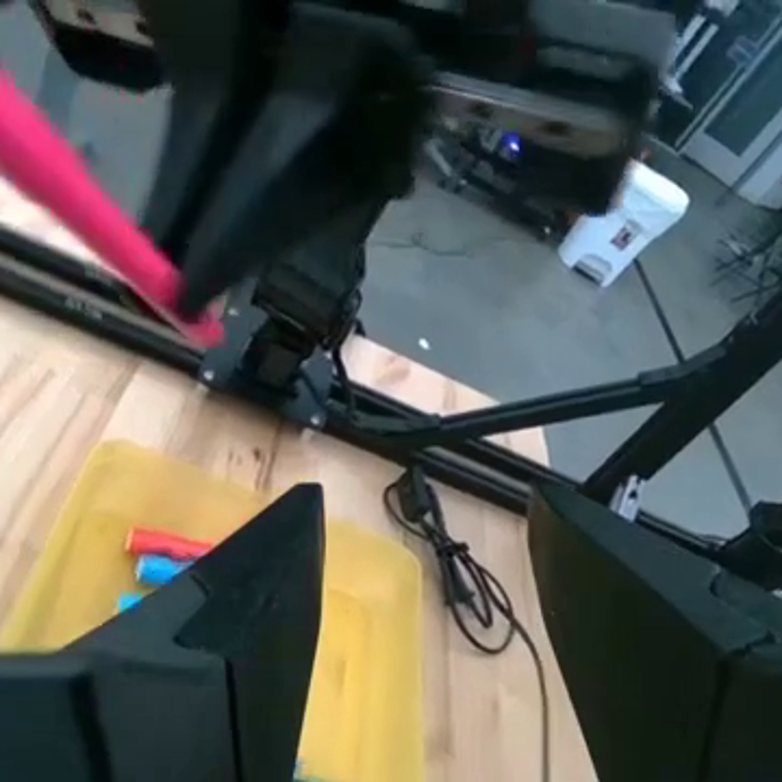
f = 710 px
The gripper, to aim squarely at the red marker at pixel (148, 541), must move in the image down.
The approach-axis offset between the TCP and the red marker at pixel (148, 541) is 337mm.
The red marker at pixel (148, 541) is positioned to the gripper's left.
